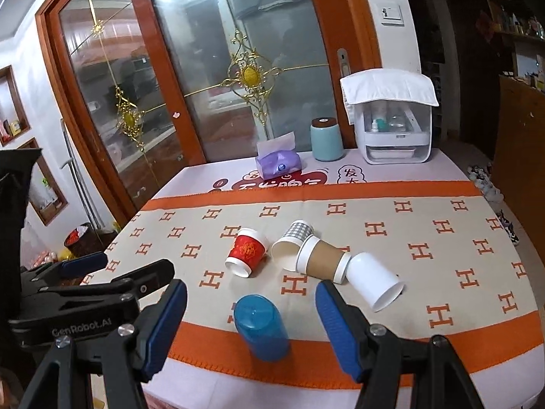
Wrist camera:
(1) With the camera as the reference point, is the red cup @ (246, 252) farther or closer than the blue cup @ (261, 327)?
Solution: farther
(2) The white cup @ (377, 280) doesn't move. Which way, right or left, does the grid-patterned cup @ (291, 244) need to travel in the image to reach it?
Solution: right
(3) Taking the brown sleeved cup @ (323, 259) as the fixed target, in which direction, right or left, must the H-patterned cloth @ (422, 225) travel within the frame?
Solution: left
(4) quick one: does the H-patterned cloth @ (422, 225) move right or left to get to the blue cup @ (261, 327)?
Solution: left
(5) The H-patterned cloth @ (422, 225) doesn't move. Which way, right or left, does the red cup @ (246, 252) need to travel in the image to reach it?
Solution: right
